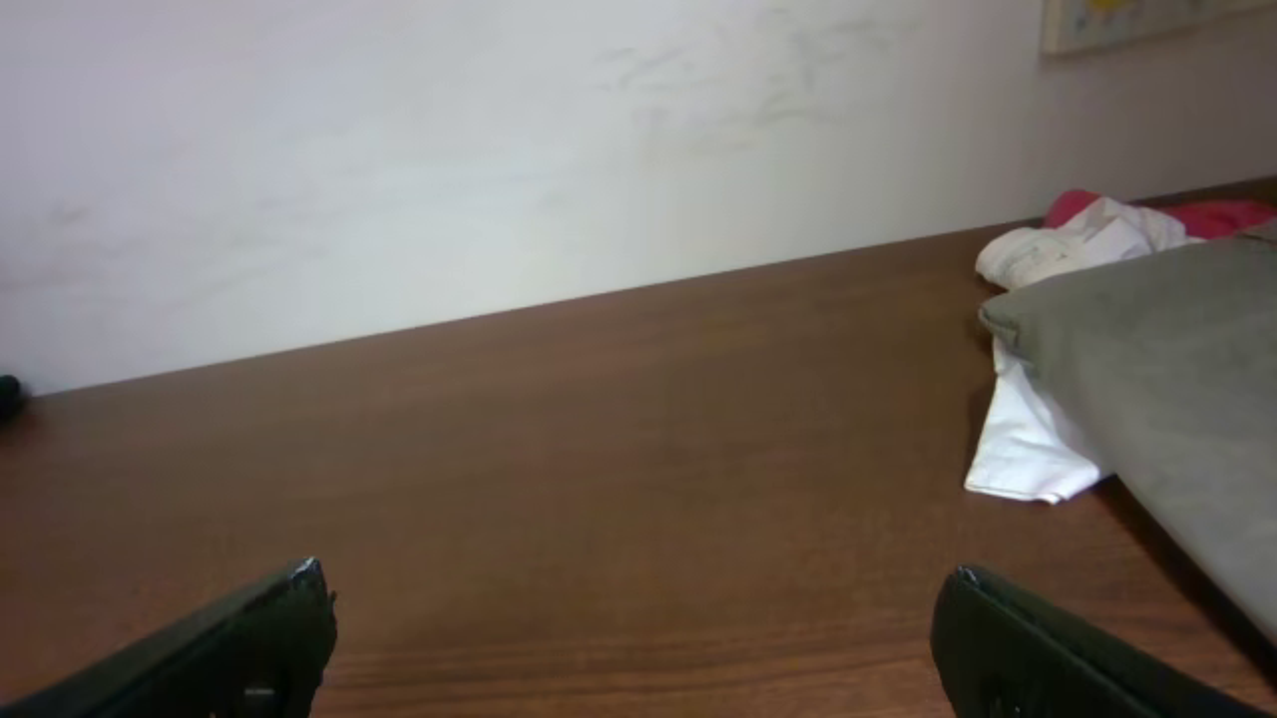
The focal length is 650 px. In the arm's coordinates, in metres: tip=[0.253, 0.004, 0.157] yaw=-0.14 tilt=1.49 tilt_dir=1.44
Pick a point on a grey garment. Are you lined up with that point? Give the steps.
Grey garment: pixel (1142, 336)
Where the gripper would land if it went straight down: below the image
Offset right in the image: about 0.258 m
Offset up in the image: about 0.248 m
Image right, in the arm's axes = (cos(yaw), sin(yaw)) = (cos(-0.14), sin(-0.14)) = (0.990, -0.140)
Image up, in the arm's axes = (-sin(yaw), cos(yaw)) = (0.140, 0.990)
Move = offset right * image right + offset up * image up = 0.258 * (0.990, -0.140) + 0.248 * (0.140, 0.990) = (0.290, 0.209) m
Target = tip + move = (0.253, 0.004) + (0.290, 0.209) = (0.543, 0.213) m
Distance to move = sqrt(0.290^2 + 0.209^2) = 0.357 m
Lined up (within 0.02 m)? 0.357 >= 0.02, so no
